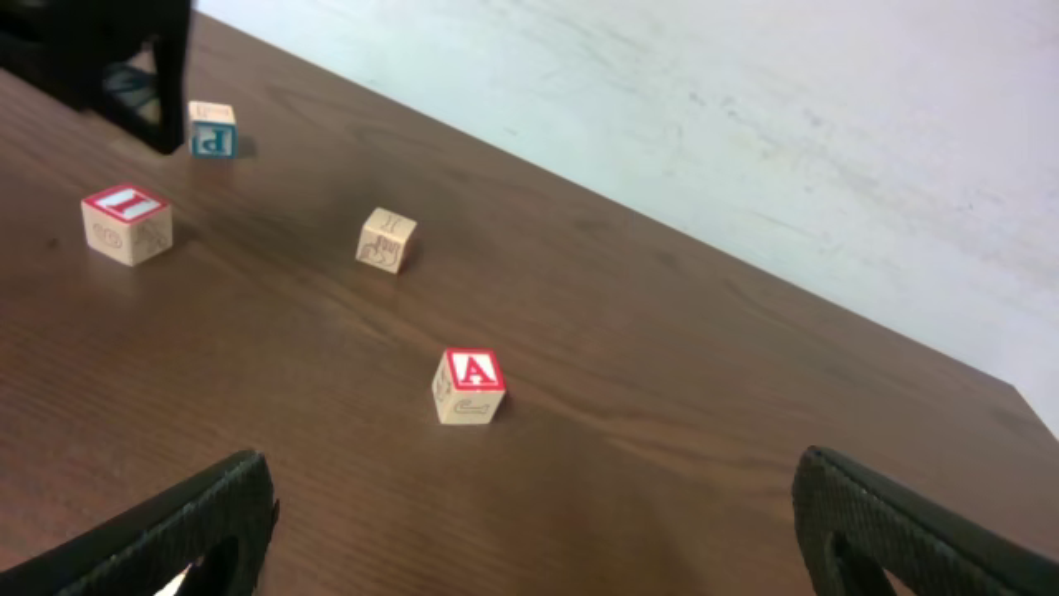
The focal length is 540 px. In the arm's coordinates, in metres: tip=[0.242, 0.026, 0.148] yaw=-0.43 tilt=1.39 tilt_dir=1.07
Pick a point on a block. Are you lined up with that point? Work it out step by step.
Block: at (126, 214)
Spot straight below the gripper: below the picture
Offset right in the picture: about -0.187 m
Offset up in the picture: about 0.200 m
Picture right, in the arm's axes = (cos(yaw), sin(yaw)) = (cos(-0.43), sin(-0.43)) = (0.909, -0.417)
Picture up, in the arm's axes = (-sin(yaw), cos(yaw)) = (0.417, 0.909)
Move = offset right * picture right + offset up * picture up = -0.187 * (0.909, -0.417) + 0.200 * (0.417, 0.909) = (-0.087, 0.260) m
Goal = tip + move = (0.242, 0.026) + (-0.087, 0.260) = (0.155, 0.286) m
Length of the move = sqrt((-0.087)^2 + 0.260^2) = 0.274 m
Lined up (within 0.02 m)? 0.274 >= 0.02, so no
